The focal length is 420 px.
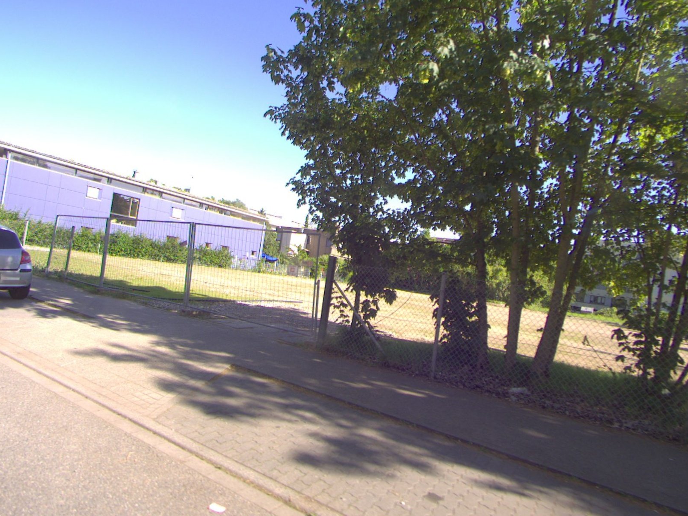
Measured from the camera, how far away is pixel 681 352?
539 centimetres

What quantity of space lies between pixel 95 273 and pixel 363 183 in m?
12.3

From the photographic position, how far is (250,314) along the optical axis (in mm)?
11463

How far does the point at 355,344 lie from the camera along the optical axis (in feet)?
24.7

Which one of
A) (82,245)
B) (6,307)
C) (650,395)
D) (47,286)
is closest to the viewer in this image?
(650,395)

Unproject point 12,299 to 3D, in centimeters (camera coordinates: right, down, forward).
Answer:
(-686, 82, 878)

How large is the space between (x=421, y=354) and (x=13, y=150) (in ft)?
123

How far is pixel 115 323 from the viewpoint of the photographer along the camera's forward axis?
759 cm

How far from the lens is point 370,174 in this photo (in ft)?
30.5

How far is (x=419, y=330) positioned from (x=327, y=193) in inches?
254

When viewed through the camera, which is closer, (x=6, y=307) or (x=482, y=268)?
(x=482, y=268)

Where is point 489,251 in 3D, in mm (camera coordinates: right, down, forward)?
(2395, -99, 6946)

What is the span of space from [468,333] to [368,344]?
1749 millimetres

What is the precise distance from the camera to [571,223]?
622 cm

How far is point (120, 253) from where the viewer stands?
3122cm

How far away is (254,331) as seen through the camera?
28.9ft

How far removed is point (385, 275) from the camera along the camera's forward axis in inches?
299

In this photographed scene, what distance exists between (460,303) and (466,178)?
2039 mm

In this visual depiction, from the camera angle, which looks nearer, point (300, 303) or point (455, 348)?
point (455, 348)

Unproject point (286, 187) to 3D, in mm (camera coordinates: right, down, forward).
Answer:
(-1138, -1331, 8384)

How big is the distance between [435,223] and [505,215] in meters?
2.08

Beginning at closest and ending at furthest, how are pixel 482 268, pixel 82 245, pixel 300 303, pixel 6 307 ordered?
pixel 482 268
pixel 6 307
pixel 300 303
pixel 82 245

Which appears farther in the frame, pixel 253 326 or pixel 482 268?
pixel 253 326
